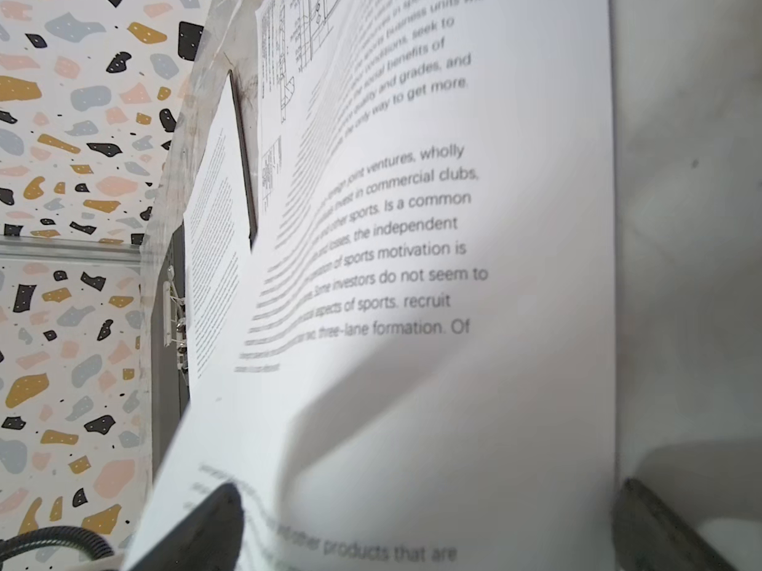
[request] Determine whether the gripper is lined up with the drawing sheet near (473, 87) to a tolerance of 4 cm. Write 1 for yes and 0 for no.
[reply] 0
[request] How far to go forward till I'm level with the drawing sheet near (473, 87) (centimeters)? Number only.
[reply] 7.3
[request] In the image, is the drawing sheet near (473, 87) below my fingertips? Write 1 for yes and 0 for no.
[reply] 0
